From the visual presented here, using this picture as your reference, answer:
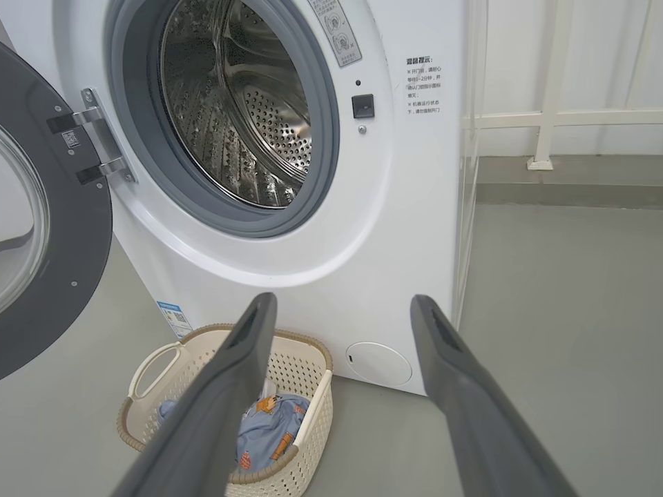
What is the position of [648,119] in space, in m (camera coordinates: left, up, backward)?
(-0.882, 0.361, -0.914)

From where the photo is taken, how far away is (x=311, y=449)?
1.389 ft

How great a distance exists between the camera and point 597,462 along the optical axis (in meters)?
0.428

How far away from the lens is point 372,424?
530 millimetres

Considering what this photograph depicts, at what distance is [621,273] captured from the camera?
717 millimetres

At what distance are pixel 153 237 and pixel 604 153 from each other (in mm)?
1312

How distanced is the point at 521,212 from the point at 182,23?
95.9 centimetres

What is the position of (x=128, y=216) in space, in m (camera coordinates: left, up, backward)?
(0.337, 0.053, -0.560)

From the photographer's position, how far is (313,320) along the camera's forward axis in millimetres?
525

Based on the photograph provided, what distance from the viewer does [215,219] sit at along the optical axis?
1.672 ft

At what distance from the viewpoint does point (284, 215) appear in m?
0.452

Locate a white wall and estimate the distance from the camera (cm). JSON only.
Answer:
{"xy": [651, 56], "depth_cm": 86.3}

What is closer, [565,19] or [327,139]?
[327,139]

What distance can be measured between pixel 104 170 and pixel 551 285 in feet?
2.797

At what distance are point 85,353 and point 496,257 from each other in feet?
3.270

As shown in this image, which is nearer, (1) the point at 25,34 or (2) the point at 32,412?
(1) the point at 25,34

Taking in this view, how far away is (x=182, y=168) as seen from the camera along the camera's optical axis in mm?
527

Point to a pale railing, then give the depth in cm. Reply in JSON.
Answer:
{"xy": [617, 118], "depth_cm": 94.0}
